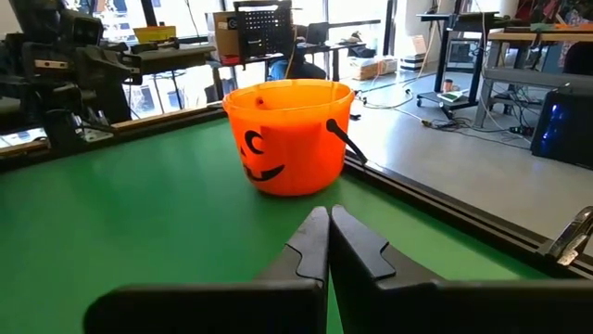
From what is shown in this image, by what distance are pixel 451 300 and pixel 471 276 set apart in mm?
305

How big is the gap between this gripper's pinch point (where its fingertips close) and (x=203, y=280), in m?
0.240

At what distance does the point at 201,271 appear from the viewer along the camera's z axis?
1.024 feet

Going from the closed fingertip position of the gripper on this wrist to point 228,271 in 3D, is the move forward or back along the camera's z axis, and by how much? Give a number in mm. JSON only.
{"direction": "forward", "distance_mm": 201}

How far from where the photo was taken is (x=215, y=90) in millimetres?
2882

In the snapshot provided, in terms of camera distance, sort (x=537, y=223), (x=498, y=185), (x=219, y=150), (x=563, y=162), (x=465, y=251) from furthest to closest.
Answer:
(x=563, y=162)
(x=498, y=185)
(x=537, y=223)
(x=219, y=150)
(x=465, y=251)

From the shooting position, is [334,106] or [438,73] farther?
[438,73]

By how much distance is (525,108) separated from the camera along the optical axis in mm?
2910

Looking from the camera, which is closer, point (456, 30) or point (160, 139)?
point (160, 139)

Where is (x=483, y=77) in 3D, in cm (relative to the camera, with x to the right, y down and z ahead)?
(174.4, -85.9, 285.9)

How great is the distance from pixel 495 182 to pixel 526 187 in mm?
179

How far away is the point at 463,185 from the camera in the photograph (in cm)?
203.4

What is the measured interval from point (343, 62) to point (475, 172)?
3340 mm

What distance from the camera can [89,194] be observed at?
1.532 ft

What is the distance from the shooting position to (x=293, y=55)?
8.428 feet

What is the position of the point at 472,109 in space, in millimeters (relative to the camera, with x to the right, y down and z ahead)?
(1929, -646, 3375)

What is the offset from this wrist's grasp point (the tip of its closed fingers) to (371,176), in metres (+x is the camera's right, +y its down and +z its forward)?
(0.092, -0.004, 0.335)

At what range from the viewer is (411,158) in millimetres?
2445

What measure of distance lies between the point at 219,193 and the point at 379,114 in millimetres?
3310

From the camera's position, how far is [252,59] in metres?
2.488

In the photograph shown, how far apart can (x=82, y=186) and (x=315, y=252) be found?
0.558 meters

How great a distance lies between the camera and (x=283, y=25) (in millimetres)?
2504

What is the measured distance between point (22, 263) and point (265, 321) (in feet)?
1.439

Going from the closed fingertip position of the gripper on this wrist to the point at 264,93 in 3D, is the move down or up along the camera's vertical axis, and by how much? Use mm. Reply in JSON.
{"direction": "up", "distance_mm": 137}

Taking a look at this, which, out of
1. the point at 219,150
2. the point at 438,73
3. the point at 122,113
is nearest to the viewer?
the point at 219,150

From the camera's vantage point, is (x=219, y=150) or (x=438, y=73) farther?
(x=438, y=73)

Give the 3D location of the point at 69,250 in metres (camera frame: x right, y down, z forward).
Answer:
(-0.272, 0.098, 0.349)
